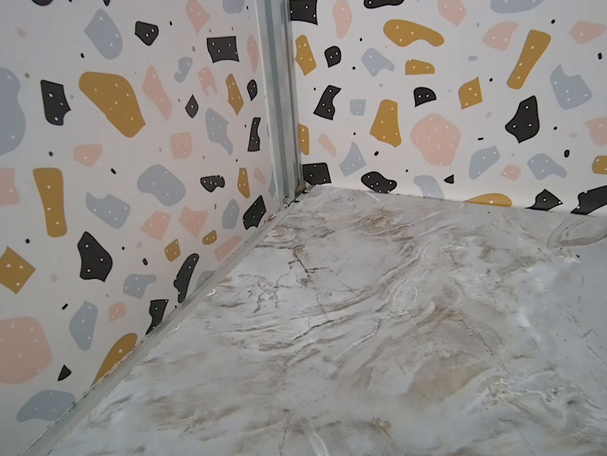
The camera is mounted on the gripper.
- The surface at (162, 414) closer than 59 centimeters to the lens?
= Yes.
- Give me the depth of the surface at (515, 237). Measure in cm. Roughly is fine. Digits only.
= 39
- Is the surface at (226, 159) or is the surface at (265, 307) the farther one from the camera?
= surface at (226, 159)
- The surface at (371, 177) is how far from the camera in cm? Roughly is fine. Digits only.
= 55
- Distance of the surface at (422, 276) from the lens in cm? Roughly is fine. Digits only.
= 35
